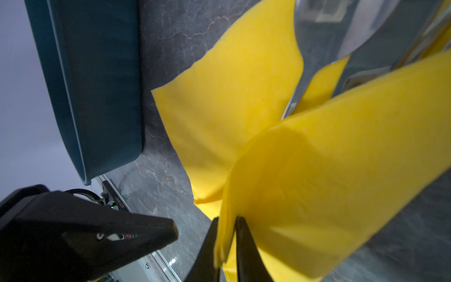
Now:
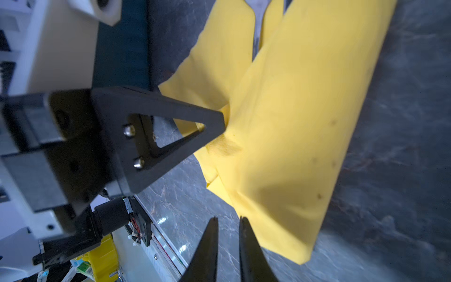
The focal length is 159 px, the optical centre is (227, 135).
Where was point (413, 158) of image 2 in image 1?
[409, 260]
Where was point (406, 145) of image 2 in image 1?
[404, 247]
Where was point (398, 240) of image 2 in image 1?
out of view
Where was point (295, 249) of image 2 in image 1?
out of view
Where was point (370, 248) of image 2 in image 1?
out of view
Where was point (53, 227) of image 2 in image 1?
out of view
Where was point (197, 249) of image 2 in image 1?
on the gripper
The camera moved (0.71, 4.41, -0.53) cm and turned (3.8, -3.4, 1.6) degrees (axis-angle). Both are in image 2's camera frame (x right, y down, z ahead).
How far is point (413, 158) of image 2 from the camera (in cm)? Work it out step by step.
Same point in image 1: (409, 260)
Lens distortion: small, but non-square pixels can throw off triangulation
Depth ≈ 6.6 cm
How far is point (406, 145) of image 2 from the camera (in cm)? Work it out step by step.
Same point in image 1: (404, 247)
Lens distortion: small, but non-square pixels can throw off triangulation
Depth ≈ 6.7 cm
